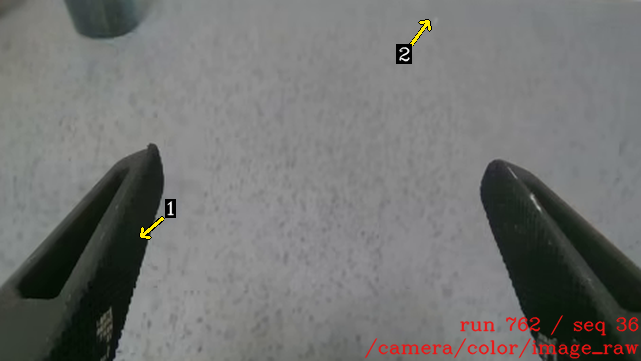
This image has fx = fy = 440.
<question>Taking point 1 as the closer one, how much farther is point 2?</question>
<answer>47.0 cm.</answer>
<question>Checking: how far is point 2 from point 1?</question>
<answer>54.7 cm.</answer>
